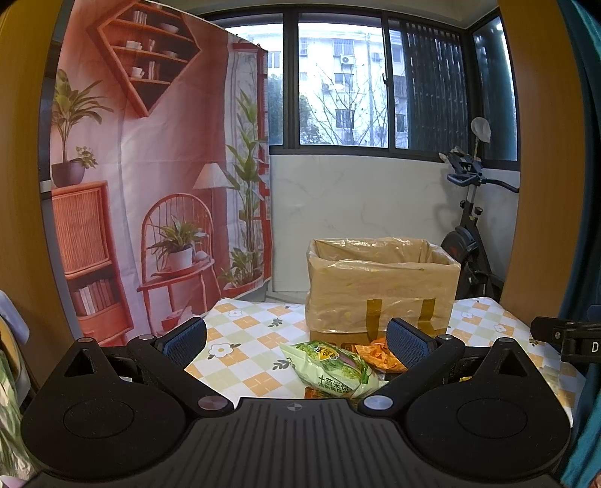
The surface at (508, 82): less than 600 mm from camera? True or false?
false

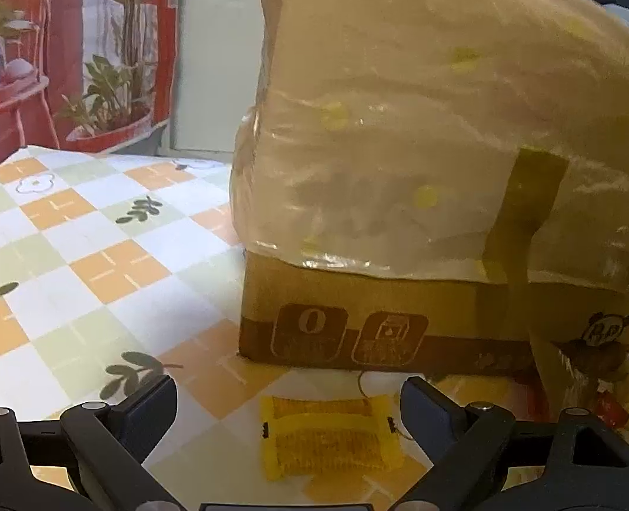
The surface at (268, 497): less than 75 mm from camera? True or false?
false

